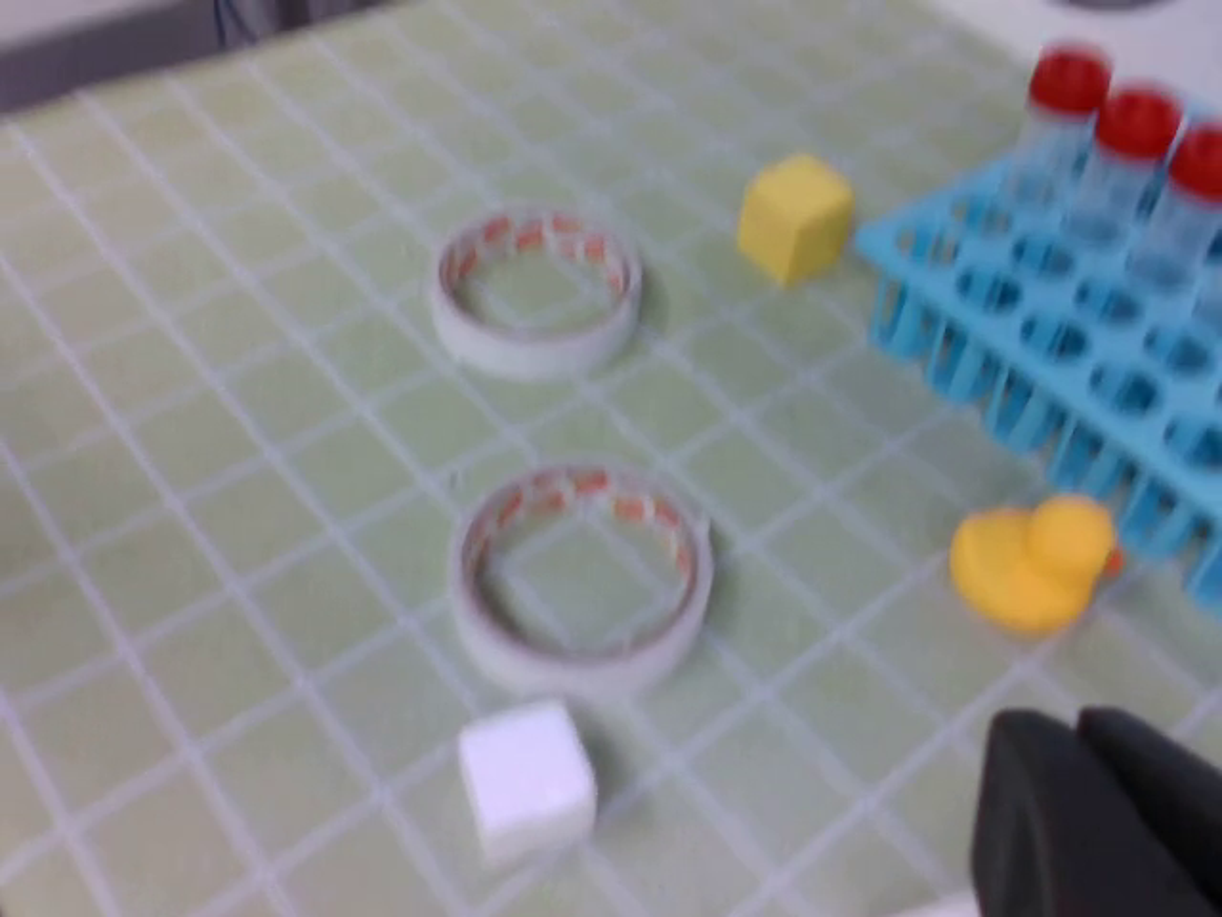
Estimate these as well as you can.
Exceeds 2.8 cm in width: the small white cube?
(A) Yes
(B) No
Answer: (A) Yes
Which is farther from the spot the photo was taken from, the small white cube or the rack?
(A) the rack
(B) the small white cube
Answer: (A) the rack
